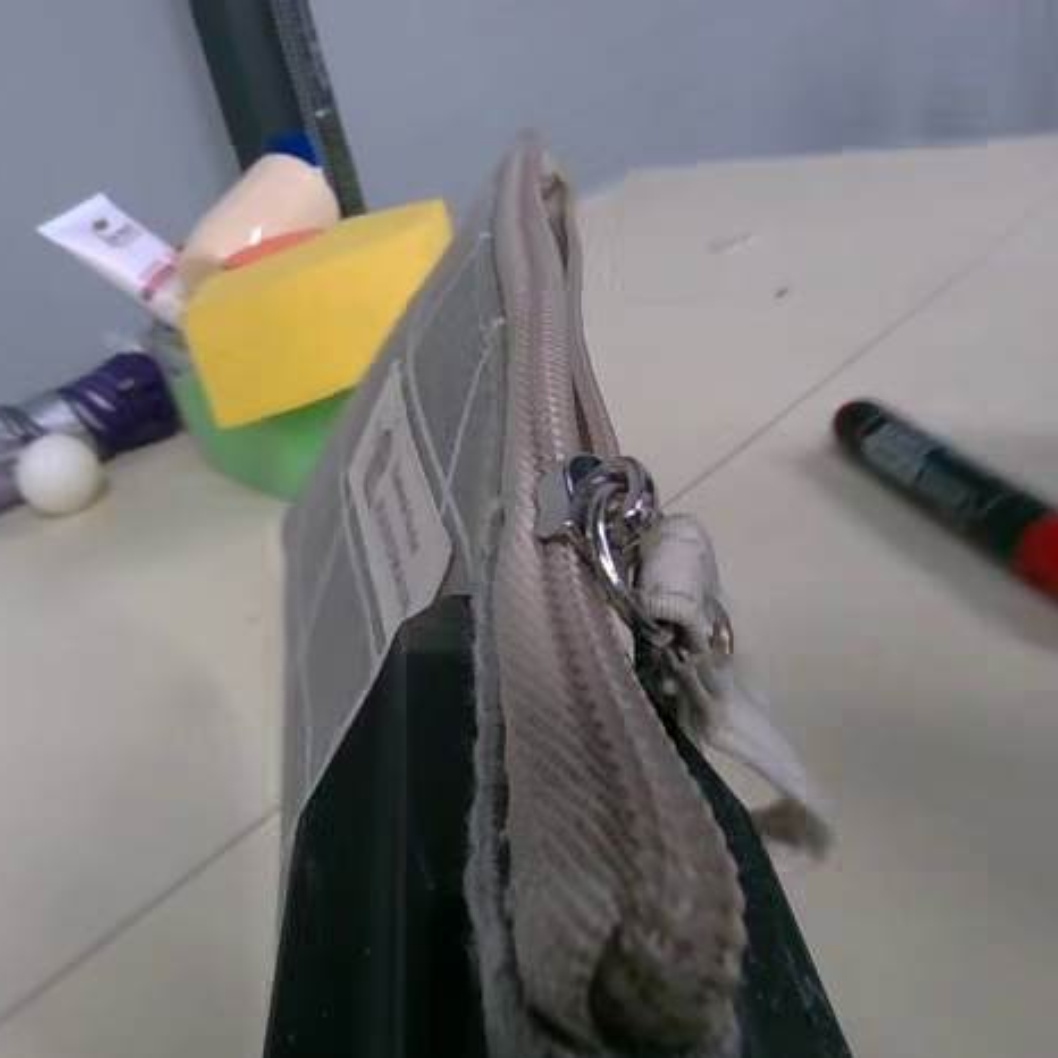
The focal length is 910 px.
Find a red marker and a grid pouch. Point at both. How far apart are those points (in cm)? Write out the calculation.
Red marker: at (981, 498), depth ≈ 24.5 cm
Grid pouch: at (430, 432), depth ≈ 13.1 cm
Offset in the image plane ≈ 15.4 cm
Depth offset = 24.5 − 13.1 = 11.4 cm
Straight-line distance = √(offset in the image plane² + depth offset²) = √(15.4² + 11.4²) = 19.2 cm
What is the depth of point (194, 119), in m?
0.854
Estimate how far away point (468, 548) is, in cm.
10.8
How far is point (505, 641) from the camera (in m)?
0.069
